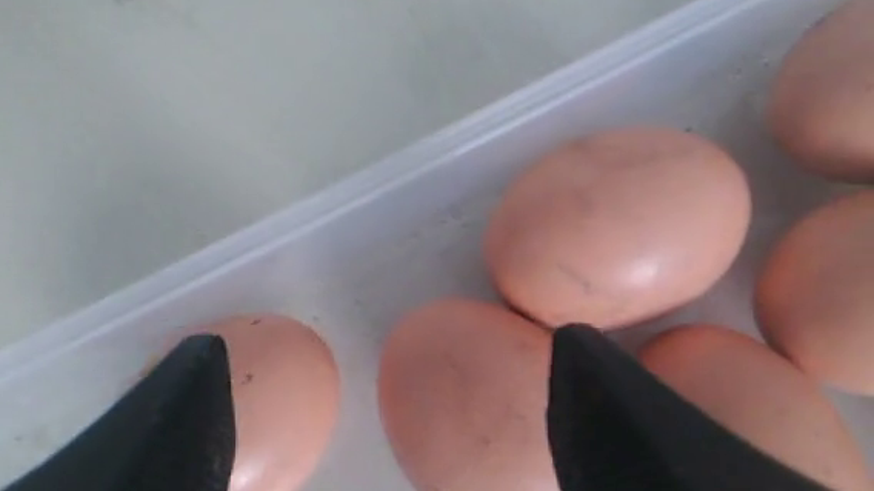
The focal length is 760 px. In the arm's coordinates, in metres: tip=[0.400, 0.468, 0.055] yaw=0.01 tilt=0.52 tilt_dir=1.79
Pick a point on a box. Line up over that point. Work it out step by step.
Box: at (386, 242)
Going straight down, the gripper lands at: (405, 366)
Offset right in the image ≈ -0.008 m
Offset up in the image ≈ 0.028 m
Image right, in the arm's axes = (cos(yaw), sin(yaw)) = (cos(0.01), sin(0.01)) = (1.000, 0.010)
Image up, in the arm's axes = (-sin(yaw), cos(yaw)) = (-0.010, 1.000)
Move = offset right × image right + offset up × image up = -0.008 × (1.000, 0.010) + 0.028 × (-0.010, 1.000) = (-0.008, 0.028) m
Target = tip + move = (0.400, 0.468) + (-0.008, 0.028) = (0.392, 0.496) m
Length of the move = √((-0.008)² + 0.028²) = 0.029 m
Lined up before the move (within 0.02 m)? 0.029 ≥ 0.02, so no
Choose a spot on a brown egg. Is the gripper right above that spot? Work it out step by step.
Brown egg: at (625, 223)
Going straight down, the gripper lands at: (405, 366)
Offset right in the image ≈ 0.043 m
Offset up in the image ≈ 0.030 m
Image right, in the arm's axes = (cos(yaw), sin(yaw)) = (cos(0.01), sin(0.01)) = (1.000, 0.010)
Image up, in the arm's axes = (-sin(yaw), cos(yaw)) = (-0.010, 1.000)
Move = offset right × image right + offset up × image up = 0.043 × (1.000, 0.010) + 0.030 × (-0.010, 1.000) = (0.043, 0.030) m
Target = tip + move = (0.400, 0.468) + (0.043, 0.030) = (0.443, 0.498) m
Length of the move = √(0.043² + 0.030²) = 0.052 m
Lined up (within 0.02 m)? 0.052 ≥ 0.02, so no
